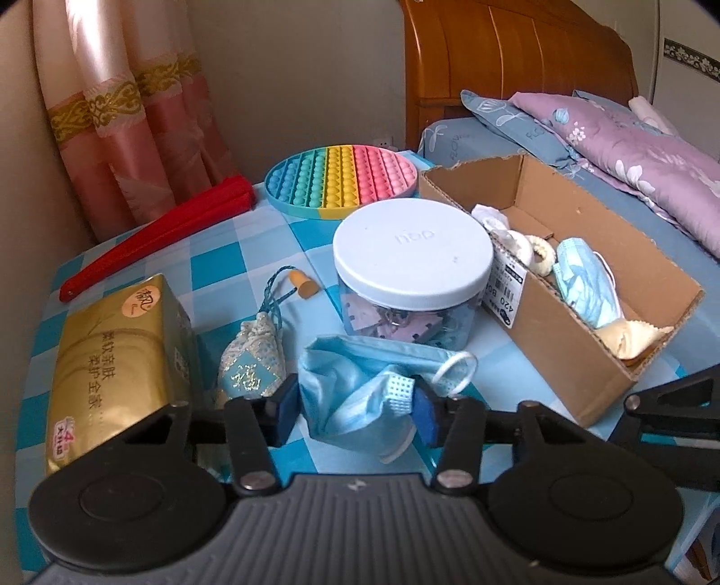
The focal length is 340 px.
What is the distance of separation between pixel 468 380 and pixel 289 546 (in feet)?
0.405

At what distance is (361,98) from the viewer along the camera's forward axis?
102.2 centimetres

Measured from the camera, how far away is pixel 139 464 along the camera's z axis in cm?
5.5

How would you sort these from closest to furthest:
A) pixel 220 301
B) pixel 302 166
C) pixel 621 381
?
pixel 621 381 → pixel 220 301 → pixel 302 166

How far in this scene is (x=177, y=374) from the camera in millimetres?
170

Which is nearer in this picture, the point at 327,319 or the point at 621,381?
the point at 621,381

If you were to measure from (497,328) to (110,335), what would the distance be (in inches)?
10.49

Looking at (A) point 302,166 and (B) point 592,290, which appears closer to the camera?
(B) point 592,290

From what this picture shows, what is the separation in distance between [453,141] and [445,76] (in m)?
0.265

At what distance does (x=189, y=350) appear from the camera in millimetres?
212

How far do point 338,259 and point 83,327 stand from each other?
0.181 metres

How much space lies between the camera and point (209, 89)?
2.624ft

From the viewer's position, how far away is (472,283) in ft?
0.565

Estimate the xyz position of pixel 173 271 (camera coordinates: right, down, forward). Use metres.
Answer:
(-0.188, -0.033, 0.307)

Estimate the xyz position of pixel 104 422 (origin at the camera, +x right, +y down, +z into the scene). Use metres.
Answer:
(-0.129, 0.061, 0.127)

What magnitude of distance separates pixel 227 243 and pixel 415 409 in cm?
28.3

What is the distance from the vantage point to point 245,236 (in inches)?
13.35

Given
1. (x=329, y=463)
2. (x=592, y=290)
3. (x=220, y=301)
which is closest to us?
(x=329, y=463)

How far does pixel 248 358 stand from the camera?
0.656 feet

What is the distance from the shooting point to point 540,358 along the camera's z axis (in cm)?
19.8

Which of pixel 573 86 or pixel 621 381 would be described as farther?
pixel 573 86

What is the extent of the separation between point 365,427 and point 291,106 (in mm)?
1101

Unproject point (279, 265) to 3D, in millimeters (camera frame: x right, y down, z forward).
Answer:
(-71, -34, 301)
